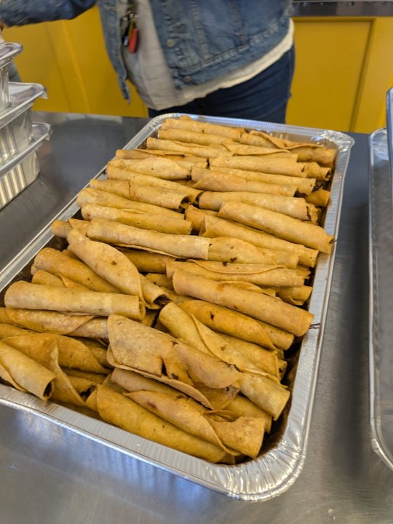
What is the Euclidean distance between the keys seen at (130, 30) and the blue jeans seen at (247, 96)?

about 1.0 feet

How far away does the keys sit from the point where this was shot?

about 4.4 feet

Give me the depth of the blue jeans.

about 4.6 feet

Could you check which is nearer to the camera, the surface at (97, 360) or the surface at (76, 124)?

the surface at (97, 360)

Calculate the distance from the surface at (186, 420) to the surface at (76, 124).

about 3.4 feet

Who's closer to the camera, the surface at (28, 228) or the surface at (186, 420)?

the surface at (186, 420)

